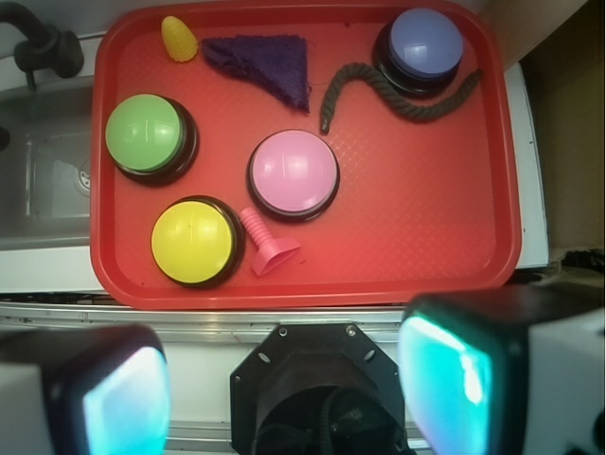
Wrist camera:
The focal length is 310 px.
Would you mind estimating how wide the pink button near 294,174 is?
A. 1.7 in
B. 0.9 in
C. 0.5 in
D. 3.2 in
D.
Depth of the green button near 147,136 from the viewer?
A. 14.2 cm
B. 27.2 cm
B.
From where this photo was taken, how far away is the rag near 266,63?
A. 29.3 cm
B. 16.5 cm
A.
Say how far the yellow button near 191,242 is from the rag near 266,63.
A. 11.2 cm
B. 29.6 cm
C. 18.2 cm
C.
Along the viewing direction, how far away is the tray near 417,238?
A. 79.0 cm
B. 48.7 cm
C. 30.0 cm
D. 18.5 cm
C.
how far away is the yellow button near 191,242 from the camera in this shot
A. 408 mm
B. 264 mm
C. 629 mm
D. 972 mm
B.
